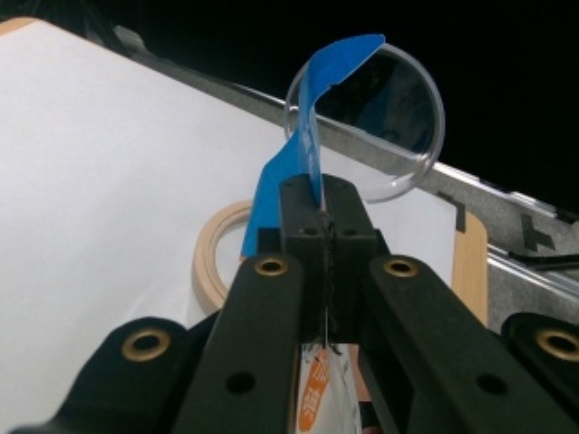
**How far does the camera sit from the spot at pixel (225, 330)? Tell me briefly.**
Along the camera's viewing axis, the spot at pixel (225, 330) is 61 mm out.

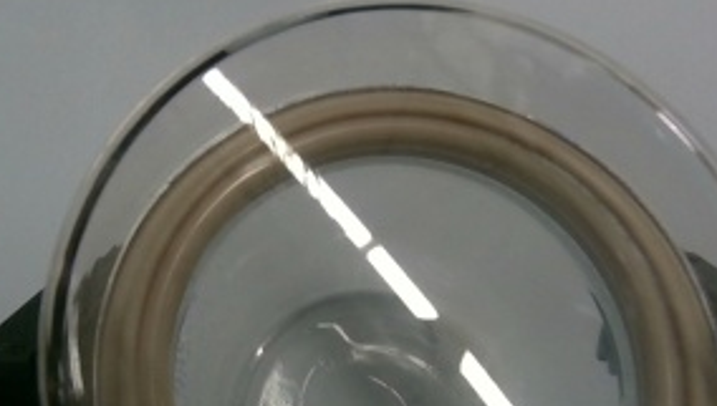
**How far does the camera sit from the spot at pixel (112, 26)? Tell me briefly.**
Along the camera's viewing axis, the spot at pixel (112, 26) is 220 mm out.

